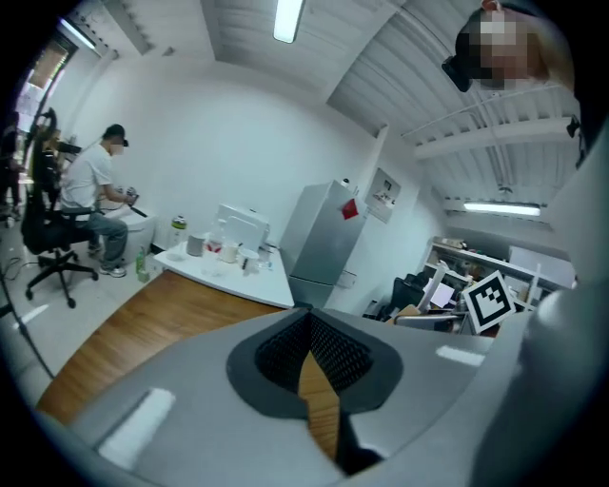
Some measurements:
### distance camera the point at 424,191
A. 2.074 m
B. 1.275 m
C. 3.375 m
A

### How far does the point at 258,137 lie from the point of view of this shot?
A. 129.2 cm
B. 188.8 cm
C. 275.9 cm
A

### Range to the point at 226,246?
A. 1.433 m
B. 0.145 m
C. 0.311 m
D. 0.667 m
D

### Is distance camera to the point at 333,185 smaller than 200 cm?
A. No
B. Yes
B

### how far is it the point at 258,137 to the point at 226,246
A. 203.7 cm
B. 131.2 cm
B

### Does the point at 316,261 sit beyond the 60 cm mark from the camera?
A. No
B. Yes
B

